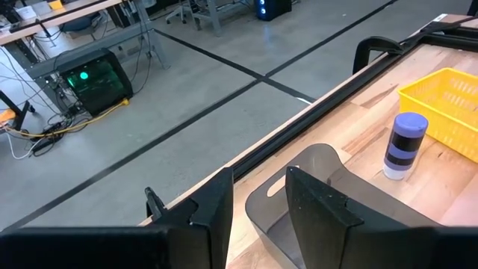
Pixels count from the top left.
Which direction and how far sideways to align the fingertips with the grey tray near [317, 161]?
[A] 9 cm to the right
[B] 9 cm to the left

[A]

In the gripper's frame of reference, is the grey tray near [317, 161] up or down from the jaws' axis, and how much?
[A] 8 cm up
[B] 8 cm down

[B]

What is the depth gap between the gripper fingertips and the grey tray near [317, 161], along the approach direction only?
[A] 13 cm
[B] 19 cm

[B]

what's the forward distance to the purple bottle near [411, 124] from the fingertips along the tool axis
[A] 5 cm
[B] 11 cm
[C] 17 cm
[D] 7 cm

[C]

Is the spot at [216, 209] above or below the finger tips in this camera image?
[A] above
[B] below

[B]

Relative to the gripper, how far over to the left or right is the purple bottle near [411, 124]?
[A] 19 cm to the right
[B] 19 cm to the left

[A]

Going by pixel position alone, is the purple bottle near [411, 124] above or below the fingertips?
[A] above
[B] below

[A]

